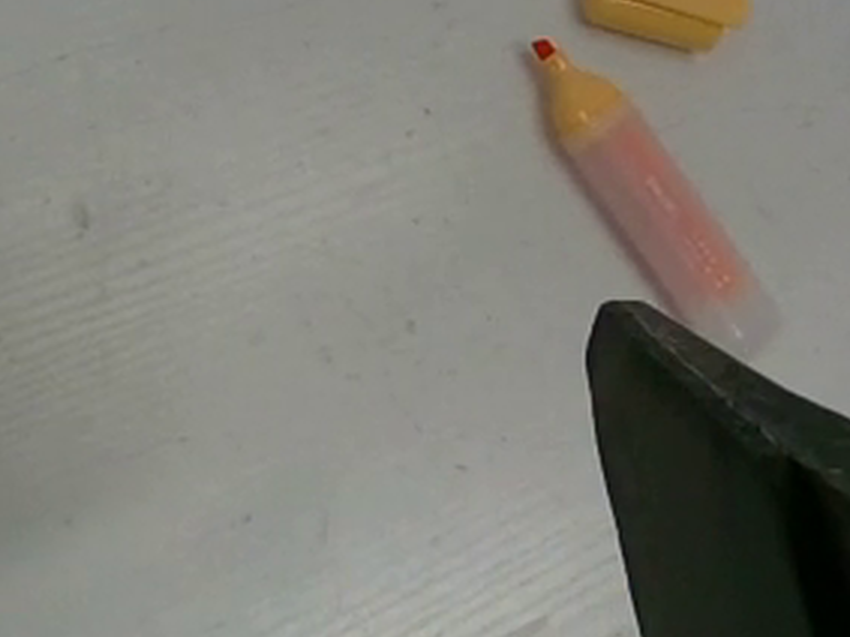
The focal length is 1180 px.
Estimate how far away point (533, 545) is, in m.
0.30
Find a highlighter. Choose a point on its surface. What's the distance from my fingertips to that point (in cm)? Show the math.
Where the fingertips would meet: pixel (262, 324), depth ≈ 14.9 cm
Highlighter: pixel (623, 166), depth ≈ 32.2 cm
Forward = object depth - fingertip depth = 32.2 - 14.9 = 17.3 cm
Right of the fingertips ≈ 9.2 cm
Down from the fingertips ≈ -2.3 cm
Distance = √(forward² + right² + down²) = √(17.3² + 9.2² + (-2.3)²) = 19.7 cm
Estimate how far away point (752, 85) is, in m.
0.35
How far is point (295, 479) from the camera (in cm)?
29.3
